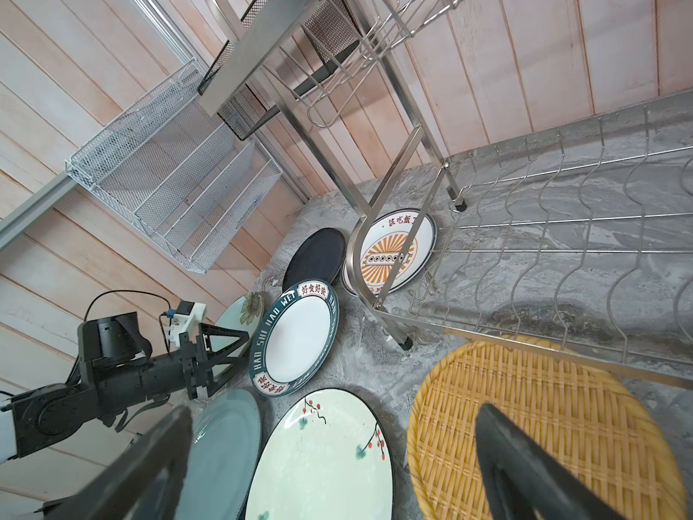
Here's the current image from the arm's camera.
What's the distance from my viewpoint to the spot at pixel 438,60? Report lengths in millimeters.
about 494 millimeters
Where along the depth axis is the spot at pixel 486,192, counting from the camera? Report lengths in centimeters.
about 46.0 centimeters
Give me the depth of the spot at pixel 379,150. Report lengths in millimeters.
about 691 millimeters
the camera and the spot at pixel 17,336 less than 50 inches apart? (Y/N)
Y
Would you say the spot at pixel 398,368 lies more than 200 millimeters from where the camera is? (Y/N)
Y
